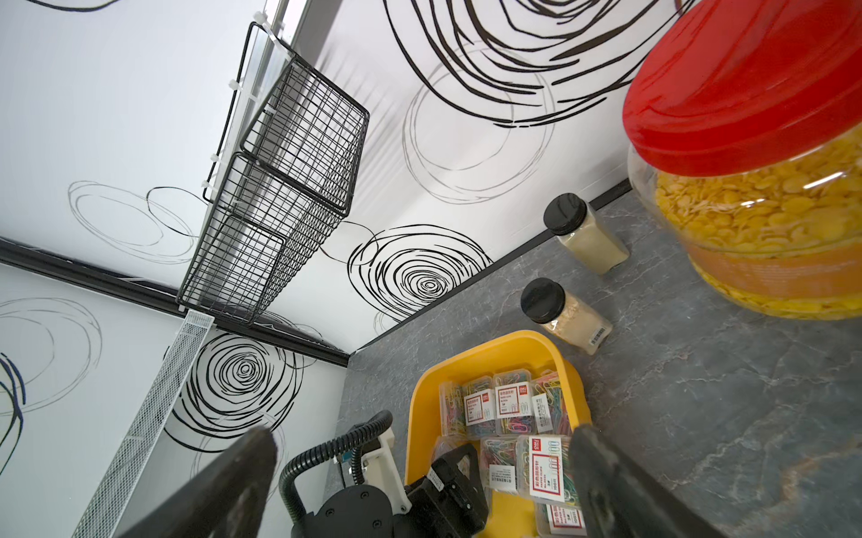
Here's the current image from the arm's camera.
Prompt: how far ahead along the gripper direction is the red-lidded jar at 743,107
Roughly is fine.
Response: approximately 90 millimeters

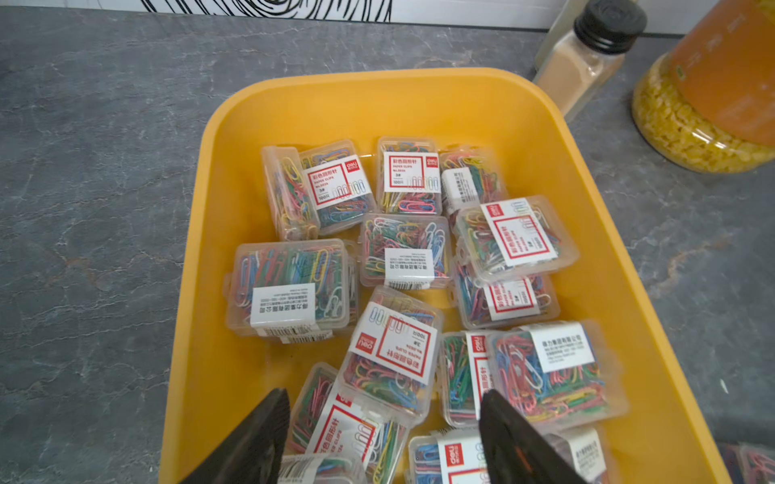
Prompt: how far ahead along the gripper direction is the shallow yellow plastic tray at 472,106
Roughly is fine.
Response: approximately 187 millimeters

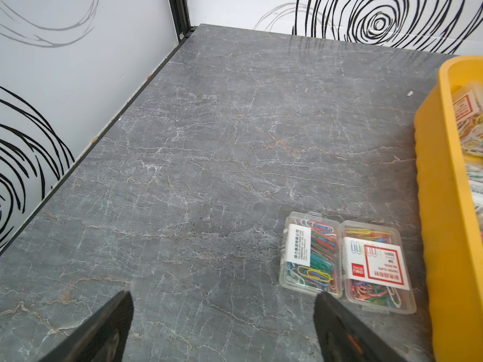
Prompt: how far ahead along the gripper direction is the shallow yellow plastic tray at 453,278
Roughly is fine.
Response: approximately 43 millimeters

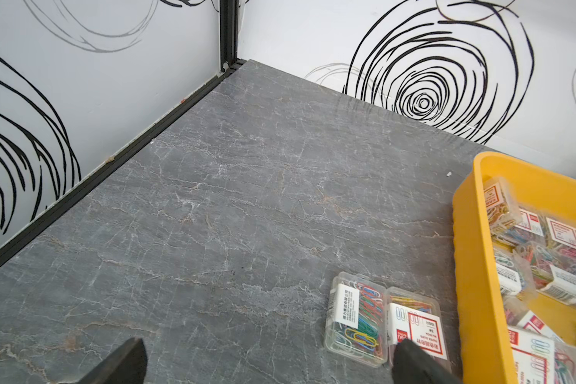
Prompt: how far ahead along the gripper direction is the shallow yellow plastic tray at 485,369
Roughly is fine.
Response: approximately 62 millimeters

